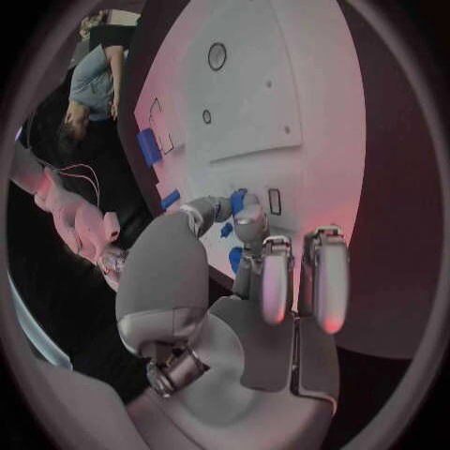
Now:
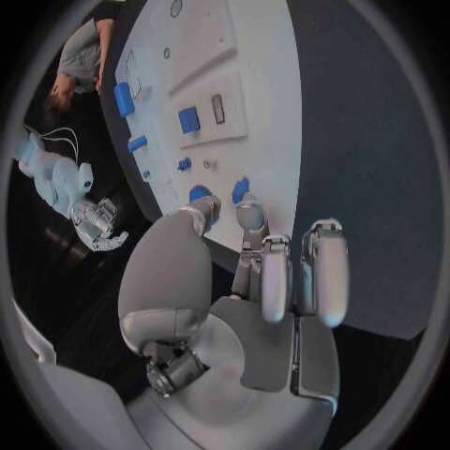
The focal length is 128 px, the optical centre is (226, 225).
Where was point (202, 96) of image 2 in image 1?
[255, 180]
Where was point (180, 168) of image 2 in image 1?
[222, 235]
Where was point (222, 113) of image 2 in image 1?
[279, 207]
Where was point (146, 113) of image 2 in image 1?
[178, 168]
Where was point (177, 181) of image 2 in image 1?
[214, 238]
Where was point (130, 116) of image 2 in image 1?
[157, 162]
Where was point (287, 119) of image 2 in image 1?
[341, 225]
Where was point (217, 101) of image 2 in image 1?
[274, 194]
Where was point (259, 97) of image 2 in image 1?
[319, 201]
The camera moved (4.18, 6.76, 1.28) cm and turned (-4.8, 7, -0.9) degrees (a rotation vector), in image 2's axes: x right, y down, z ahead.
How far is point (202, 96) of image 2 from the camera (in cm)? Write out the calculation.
Match in image 1: (255, 180)
Lens distortion: too large to triangulate
Depth by eye: about 11.1 cm
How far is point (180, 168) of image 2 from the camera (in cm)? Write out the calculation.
Match in image 1: (222, 235)
Lens distortion: too large to triangulate
Depth by eye: about 18.2 cm
